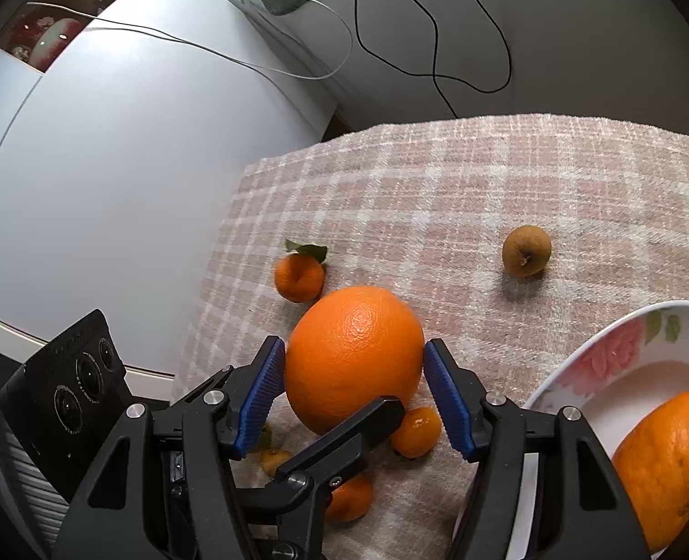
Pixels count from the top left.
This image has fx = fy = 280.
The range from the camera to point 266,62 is 38.6 centimeters.
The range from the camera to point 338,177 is 24.6 centimeters.
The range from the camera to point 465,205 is 16.5 centimeters.
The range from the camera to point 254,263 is 28.3 centimeters.
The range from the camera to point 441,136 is 19.3 centimeters.
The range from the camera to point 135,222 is 29.7 centimeters.
